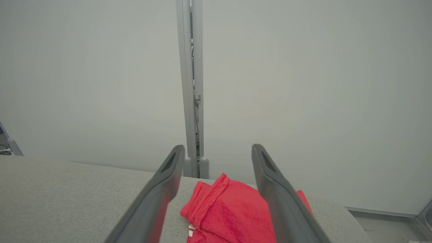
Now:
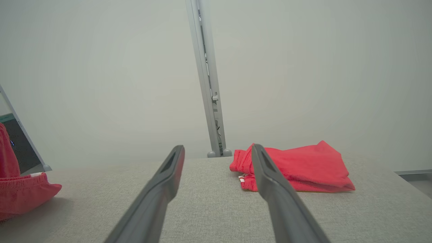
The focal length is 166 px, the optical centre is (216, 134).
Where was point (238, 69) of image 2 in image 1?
[227, 72]
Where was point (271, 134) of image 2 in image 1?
hidden
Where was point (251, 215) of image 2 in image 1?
out of view
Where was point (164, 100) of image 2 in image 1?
[139, 93]
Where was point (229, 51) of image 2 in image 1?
[220, 49]
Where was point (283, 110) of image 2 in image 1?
[271, 128]
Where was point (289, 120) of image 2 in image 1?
[276, 139]
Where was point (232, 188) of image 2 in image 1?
[176, 241]
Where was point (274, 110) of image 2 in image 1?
[261, 125]
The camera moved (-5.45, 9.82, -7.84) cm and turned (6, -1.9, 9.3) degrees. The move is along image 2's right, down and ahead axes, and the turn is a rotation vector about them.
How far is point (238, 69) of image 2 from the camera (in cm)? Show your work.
In image 1: (227, 72)
Lens distortion: small
Corrected for the turn = (227, 72) rotated by (-6, 1.9, -9.3) degrees = (224, 90)
Shift in y = 90 − 69 = 21 px
Pixels from centre = 90 − 134 = -44 px
Depth = (focal length × move down − pixels from centre × move ahead) / shift = (166 × 9.82 − (-44) × (-7.84)) / 21 = (1630.12 − 344.96) / 21 = 1285.16 / 21 = 61.2 cm
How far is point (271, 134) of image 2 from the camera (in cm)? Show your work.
In image 1: hidden, so can't triangulate
Depth by eye ≈ 69.5 cm
